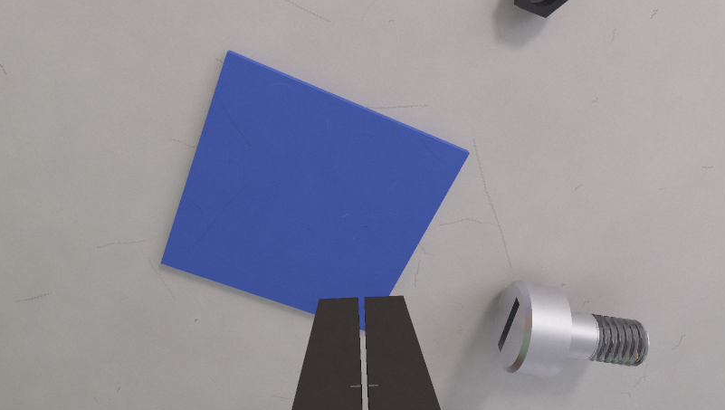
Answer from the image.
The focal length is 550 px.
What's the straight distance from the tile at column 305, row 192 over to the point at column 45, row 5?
~8.7 cm
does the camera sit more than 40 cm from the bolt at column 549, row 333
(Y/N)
N
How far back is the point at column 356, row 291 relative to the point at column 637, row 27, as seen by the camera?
~3.9 cm
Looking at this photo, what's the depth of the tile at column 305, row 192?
~17.3 cm
